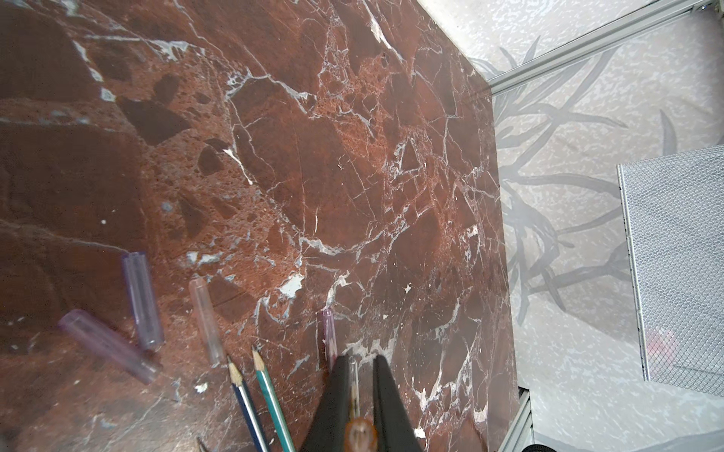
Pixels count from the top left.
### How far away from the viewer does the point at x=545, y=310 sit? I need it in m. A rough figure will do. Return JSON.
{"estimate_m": 0.60}

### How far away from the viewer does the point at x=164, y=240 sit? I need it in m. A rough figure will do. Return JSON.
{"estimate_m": 0.14}

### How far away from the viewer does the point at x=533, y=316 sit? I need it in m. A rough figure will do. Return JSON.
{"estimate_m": 0.62}

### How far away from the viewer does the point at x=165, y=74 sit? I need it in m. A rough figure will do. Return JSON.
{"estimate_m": 0.15}

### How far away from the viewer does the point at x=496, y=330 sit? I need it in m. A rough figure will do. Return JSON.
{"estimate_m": 0.51}

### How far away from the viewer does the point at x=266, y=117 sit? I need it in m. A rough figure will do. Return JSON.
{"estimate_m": 0.19}

